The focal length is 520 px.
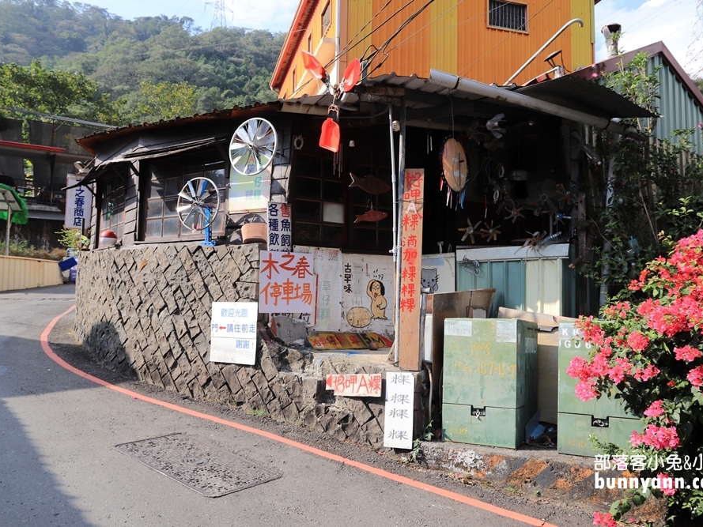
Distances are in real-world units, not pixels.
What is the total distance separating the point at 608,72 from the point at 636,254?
332 cm

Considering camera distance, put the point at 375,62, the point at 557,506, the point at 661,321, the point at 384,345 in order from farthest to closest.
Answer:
the point at 375,62
the point at 384,345
the point at 557,506
the point at 661,321

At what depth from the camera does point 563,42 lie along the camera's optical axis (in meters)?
14.3

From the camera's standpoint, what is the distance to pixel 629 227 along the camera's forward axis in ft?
26.0

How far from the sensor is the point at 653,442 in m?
4.01

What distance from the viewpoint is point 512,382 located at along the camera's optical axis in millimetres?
5766

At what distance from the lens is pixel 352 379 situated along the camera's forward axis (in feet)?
22.2

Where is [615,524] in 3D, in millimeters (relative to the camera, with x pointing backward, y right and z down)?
(-4310, 2185, 2159)

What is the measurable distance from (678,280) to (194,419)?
20.4 feet

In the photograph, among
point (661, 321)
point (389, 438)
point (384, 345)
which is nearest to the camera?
point (661, 321)

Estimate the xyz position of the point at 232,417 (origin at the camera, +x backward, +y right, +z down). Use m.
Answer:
(-7.62, -1.74, 2.26)

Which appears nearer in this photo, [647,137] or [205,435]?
[205,435]

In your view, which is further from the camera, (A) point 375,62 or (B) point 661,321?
(A) point 375,62

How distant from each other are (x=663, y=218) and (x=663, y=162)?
873 millimetres

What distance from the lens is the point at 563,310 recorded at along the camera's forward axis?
7.79m

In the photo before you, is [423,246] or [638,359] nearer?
[638,359]

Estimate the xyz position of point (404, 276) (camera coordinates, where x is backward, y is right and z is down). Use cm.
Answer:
(-701, 71, 18)

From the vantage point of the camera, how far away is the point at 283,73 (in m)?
22.6

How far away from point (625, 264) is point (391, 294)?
4224mm

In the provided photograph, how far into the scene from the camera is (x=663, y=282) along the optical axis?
14.3ft

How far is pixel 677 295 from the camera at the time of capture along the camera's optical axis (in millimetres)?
4151

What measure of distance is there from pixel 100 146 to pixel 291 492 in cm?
1013

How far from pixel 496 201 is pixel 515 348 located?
4.68 meters
